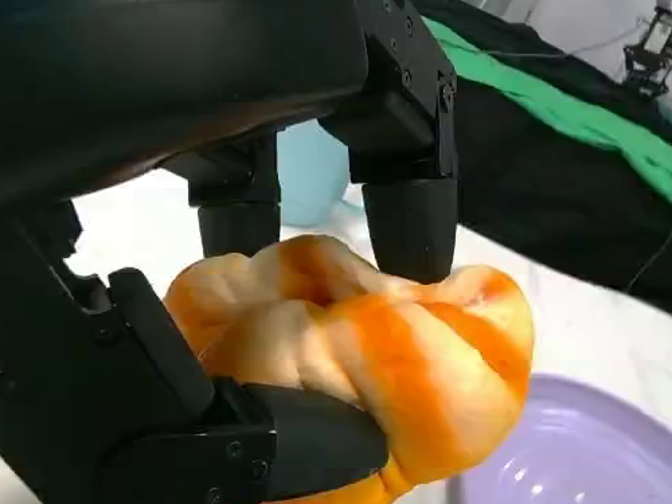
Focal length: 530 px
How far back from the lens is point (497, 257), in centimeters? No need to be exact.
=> 50 cm
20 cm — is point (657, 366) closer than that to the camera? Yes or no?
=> No
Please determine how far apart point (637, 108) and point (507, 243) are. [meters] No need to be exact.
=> 0.49 m
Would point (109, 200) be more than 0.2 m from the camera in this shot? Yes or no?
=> Yes
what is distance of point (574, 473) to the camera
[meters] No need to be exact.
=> 0.29 m
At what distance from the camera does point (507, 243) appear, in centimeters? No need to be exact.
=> 70 cm
